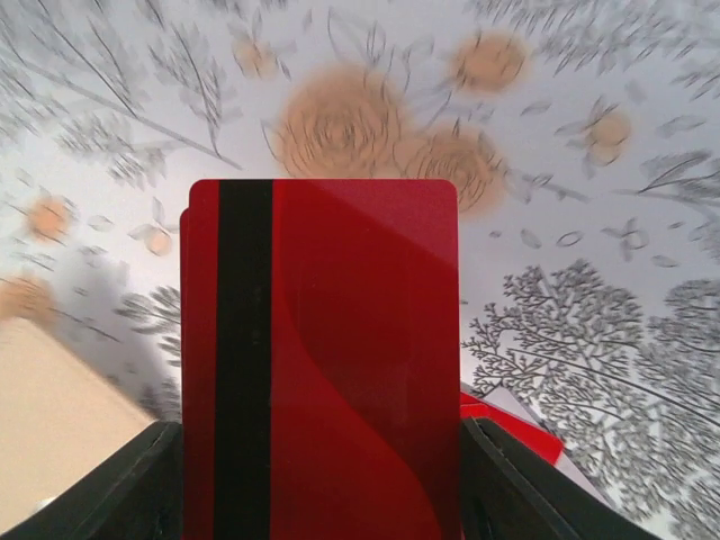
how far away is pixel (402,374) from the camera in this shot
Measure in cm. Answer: 9.3cm
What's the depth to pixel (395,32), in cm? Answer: 17.2cm
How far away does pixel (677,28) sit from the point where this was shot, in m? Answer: 0.164m
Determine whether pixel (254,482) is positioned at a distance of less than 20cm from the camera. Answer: Yes
